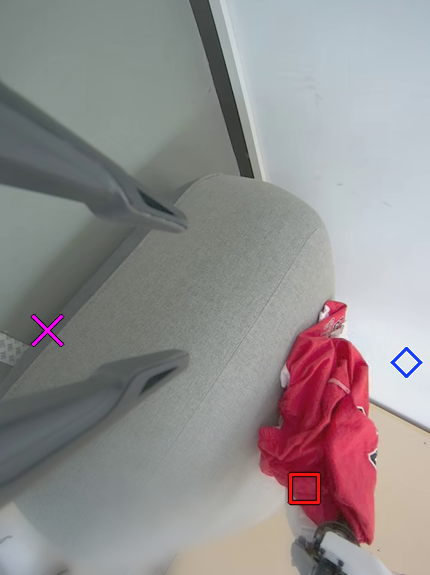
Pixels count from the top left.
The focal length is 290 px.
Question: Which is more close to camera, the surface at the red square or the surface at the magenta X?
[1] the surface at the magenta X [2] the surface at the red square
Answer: 2

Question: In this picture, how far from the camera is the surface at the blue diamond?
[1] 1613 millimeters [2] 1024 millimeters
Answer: 2

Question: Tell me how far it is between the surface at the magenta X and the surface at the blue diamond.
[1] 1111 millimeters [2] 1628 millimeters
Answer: 1

